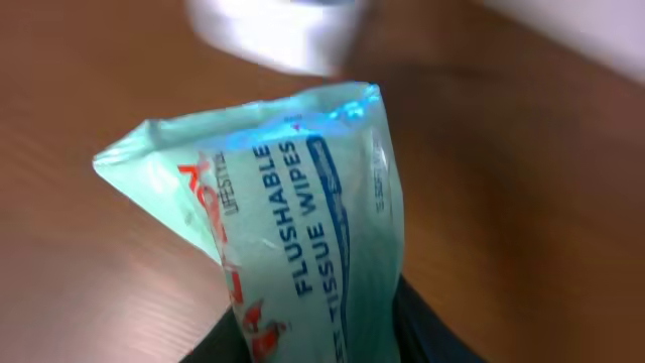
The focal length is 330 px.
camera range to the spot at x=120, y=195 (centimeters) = 25.7
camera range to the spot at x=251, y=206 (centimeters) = 6.6
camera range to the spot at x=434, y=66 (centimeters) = 29.3
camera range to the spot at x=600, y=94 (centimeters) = 31.0
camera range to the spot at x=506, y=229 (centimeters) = 29.0
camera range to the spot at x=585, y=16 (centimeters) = 28.5
